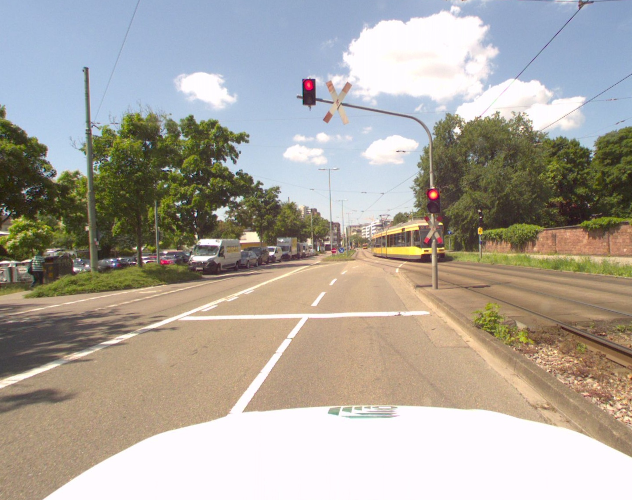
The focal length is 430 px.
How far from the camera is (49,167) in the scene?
80.2 feet

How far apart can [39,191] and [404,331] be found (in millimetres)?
26596

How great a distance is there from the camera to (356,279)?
1906 cm

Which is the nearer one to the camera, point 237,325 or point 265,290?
point 237,325

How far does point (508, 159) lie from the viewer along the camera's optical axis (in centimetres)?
4968

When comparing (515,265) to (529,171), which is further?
(529,171)

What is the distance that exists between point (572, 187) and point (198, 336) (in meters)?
82.1

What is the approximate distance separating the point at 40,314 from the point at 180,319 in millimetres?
5259

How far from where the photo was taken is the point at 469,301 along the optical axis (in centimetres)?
953

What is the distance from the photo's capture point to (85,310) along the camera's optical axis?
12.8 metres

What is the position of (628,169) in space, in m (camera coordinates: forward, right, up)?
(68.79, 54.09, 13.66)

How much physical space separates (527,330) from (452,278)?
997cm

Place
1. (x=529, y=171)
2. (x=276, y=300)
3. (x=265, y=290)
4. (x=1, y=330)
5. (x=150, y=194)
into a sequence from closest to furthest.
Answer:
(x=1, y=330) < (x=276, y=300) < (x=265, y=290) < (x=150, y=194) < (x=529, y=171)

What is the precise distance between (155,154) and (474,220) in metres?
36.6

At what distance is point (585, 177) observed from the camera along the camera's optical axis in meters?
75.0

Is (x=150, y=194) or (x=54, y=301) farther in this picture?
(x=150, y=194)

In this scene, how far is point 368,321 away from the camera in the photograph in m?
8.47

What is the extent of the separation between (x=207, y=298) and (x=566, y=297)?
33.6 feet

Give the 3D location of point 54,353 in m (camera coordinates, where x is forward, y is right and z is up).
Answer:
(6.92, -3.89, -1.53)

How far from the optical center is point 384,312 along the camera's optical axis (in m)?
9.49

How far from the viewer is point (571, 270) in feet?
53.5

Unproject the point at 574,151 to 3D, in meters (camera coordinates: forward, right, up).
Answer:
(71.53, 46.06, 17.22)

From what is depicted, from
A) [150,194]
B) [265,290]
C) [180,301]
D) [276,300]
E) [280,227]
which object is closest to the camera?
[276,300]
